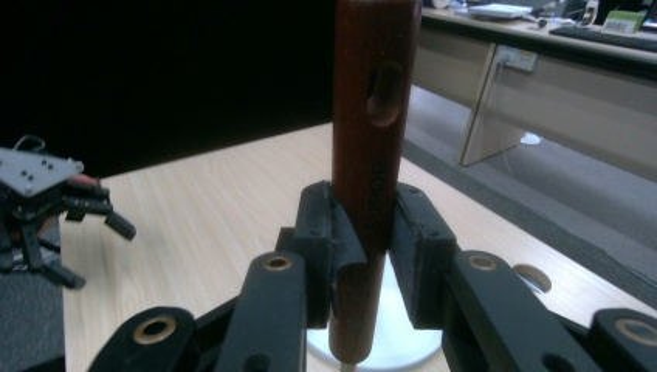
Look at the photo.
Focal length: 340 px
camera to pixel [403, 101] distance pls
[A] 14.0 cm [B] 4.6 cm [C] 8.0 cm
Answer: [C] 8.0 cm
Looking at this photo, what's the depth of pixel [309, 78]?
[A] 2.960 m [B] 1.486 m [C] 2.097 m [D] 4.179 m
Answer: [B] 1.486 m
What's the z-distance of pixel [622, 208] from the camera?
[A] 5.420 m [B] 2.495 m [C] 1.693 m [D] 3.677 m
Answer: [C] 1.693 m
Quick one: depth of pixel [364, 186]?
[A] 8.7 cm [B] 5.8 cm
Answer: [A] 8.7 cm
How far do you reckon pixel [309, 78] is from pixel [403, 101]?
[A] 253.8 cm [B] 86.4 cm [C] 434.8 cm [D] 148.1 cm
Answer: [D] 148.1 cm
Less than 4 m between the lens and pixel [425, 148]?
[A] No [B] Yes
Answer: [B] Yes
